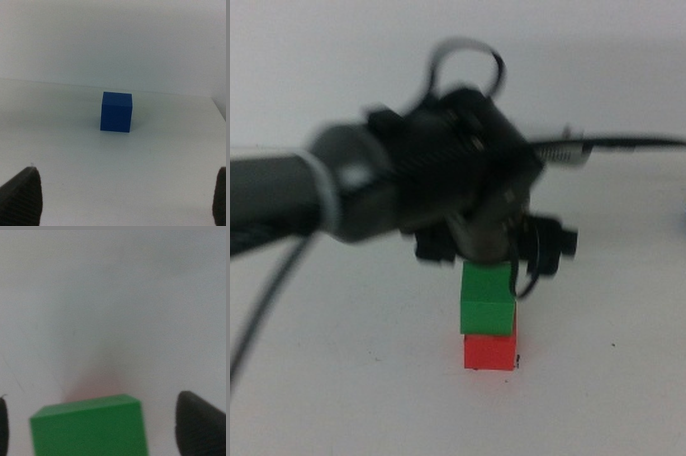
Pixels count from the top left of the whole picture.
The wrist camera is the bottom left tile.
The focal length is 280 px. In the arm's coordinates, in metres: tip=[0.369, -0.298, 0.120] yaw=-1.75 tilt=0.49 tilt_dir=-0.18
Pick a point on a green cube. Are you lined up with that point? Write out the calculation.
Green cube: at (87, 431)
Spot straight below the gripper: (94, 412)
Offset right in the image ~ -0.003 m
Offset up in the image ~ -0.008 m
Image right, in the arm's axes = (cos(yaw), sin(yaw)) = (cos(-1.75), sin(-1.75)) = (-0.178, -0.984)
Image up, in the arm's axes = (-sin(yaw), cos(yaw)) = (0.984, -0.178)
Move = offset right * image right + offset up * image up = -0.003 * (-0.178, -0.984) + (-0.008) * (0.984, -0.178) = (-0.007, 0.004) m
New position = tip + move = (0.369, -0.298) + (-0.007, 0.004) = (0.362, -0.294) m
Distance to move = sqrt((-0.007)**2 + 0.004**2) = 0.008 m
Lined up (within 0.02 m)? 0.008 < 0.02, so yes
